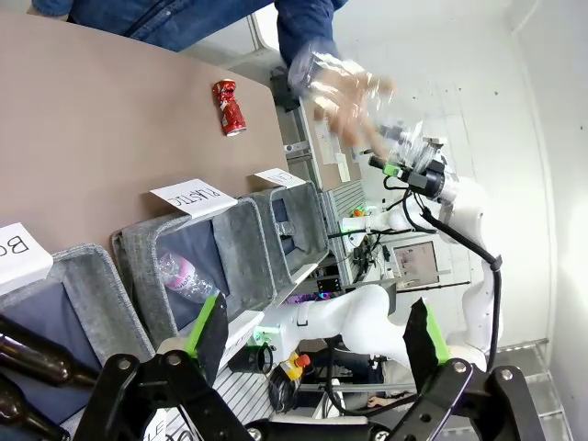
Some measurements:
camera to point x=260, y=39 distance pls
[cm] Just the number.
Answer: 108.9
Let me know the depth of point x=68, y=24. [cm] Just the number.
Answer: 34.9
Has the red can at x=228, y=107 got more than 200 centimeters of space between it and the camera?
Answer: No.
